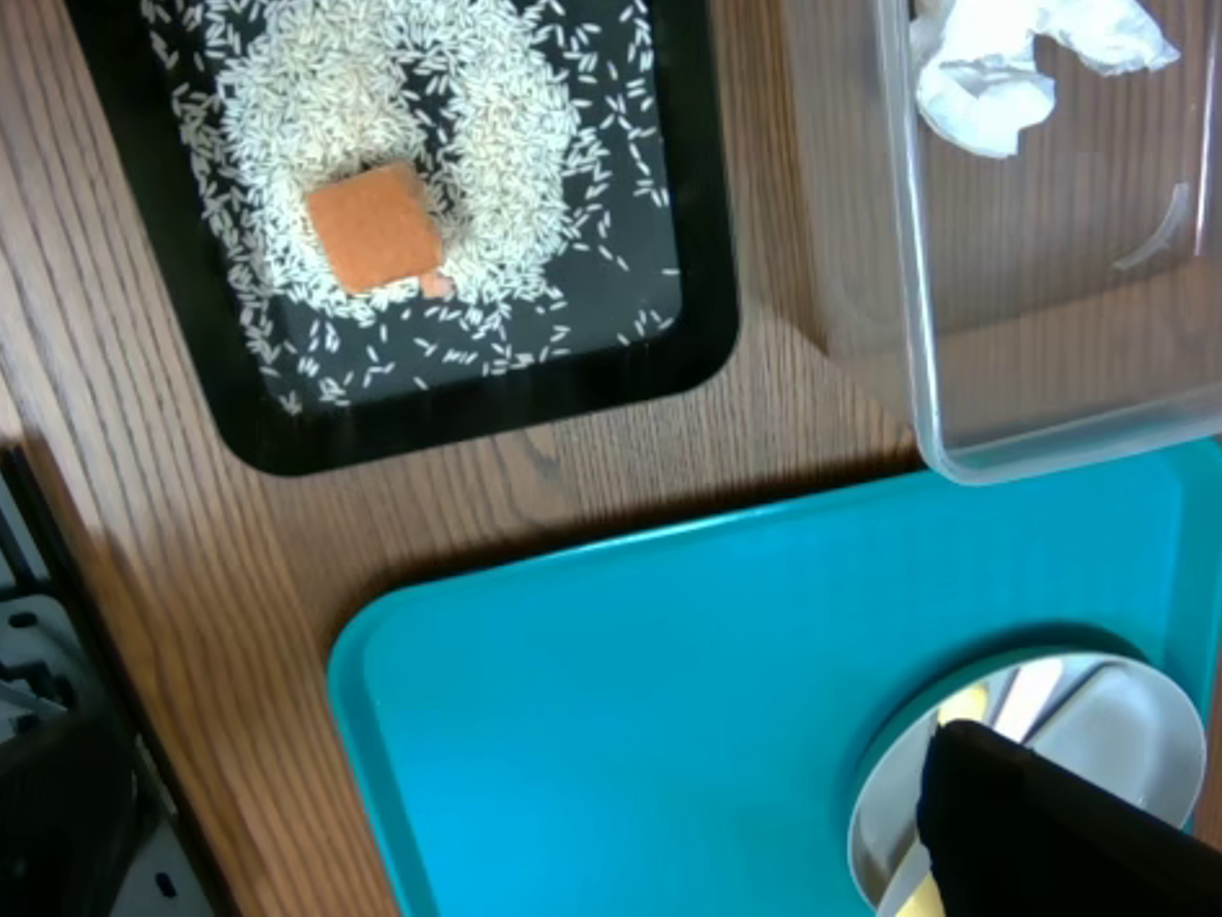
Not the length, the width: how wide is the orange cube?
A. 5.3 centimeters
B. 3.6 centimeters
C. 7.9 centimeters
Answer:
B
